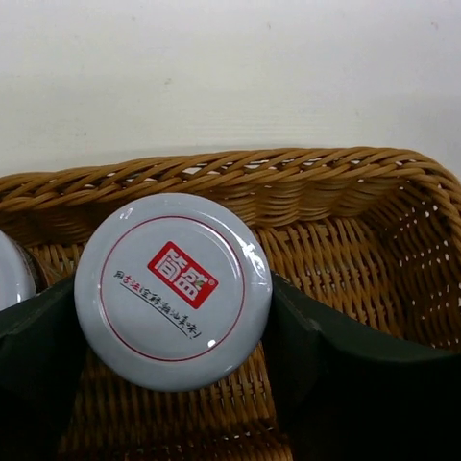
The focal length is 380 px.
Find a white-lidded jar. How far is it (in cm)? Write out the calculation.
Position in the image: (172, 288)
Edges: (173, 193), (173, 390)
Apparent span = 390 − 193 = 197 px
Physical span ≈ 6.1 cm
Depth = focal length × physical span / apparent span = 380 × 6.1 / 197 = 11.8 cm
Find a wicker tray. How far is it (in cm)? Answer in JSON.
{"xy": [366, 202], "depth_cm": 20.8}
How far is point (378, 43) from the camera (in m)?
0.282
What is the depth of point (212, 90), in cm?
25.9
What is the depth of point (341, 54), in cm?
27.6
